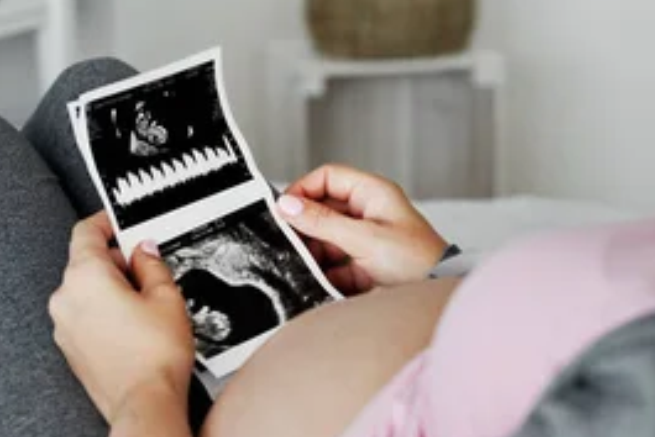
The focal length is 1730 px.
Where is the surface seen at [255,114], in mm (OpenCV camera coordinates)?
(-131, -189, 3180)

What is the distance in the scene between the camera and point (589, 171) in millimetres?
3368

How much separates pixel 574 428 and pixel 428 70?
7.69ft

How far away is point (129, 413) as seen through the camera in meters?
0.88

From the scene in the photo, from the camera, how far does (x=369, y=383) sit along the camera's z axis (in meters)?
0.88

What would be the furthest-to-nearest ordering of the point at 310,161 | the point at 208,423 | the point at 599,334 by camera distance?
1. the point at 310,161
2. the point at 208,423
3. the point at 599,334

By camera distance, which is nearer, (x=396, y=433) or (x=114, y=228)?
(x=396, y=433)

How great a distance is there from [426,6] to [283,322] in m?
1.82

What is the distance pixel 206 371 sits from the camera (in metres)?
1.08

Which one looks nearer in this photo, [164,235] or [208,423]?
[208,423]

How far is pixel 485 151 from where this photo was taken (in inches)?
123

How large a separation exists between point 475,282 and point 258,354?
0.22m

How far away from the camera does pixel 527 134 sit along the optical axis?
3380 millimetres

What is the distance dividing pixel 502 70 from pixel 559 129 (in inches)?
15.4

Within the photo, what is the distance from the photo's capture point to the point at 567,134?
11.0 feet

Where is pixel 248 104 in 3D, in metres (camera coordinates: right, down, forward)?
(-0.14, -0.21, 3.16)

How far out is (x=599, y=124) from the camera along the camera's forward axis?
334 centimetres

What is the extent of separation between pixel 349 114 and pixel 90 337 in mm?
2247

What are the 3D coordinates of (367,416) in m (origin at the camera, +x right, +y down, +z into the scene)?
(0.02, 0.10, 0.83)

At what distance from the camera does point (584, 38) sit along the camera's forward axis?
10.8 ft

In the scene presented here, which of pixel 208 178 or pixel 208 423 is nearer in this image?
pixel 208 423

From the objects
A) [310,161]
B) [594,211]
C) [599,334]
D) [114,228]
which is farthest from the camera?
[310,161]

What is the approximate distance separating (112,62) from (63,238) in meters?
0.23
